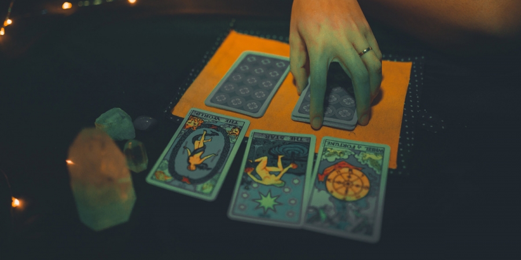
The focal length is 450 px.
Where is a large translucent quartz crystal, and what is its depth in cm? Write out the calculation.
Position in the image: (100, 179)
Edges: (87, 129), (110, 226)
Size in the image = √((110 − 87)² + (226 − 129)²) = 100 px
Actual size ≈ 10.2 cm
Distance from the camera = focal length × actual size ÷ size in the image = 450 × 10.2 ÷ 100 = 45.9 cm
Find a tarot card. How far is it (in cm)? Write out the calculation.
Position in the image: (348, 189)
Edges: (342, 236), (355, 141)
Size in the image = √((355 − 342)² + (236 − 141)²) = 96 px
Actual size ≈ 9.3 cm
Distance from the camera = focal length × actual size ÷ size in the image = 450 × 9.3 ÷ 96 = 43.6 cm
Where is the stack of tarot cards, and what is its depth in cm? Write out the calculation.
Position in the image: (250, 84)
Edges: (213, 107), (286, 57)
Size in the image = √((286 − 213)² + (107 − 57)²) = 88 px
Actual size ≈ 11.0 cm
Distance from the camera = focal length × actual size ÷ size in the image = 450 × 11.0 ÷ 88 = 56.2 cm
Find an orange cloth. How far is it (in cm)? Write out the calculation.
Position in the image: (288, 96)
Edges: (198, 77), (401, 115)
Size in the image = √((401 − 198)² + (115 − 77)²) = 207 px
Actual size ≈ 24.9 cm
Distance from the camera = focal length × actual size ÷ size in the image = 450 × 24.9 ÷ 207 = 54.1 cm
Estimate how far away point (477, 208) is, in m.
0.427
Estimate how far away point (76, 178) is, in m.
0.465
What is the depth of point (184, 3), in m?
0.667
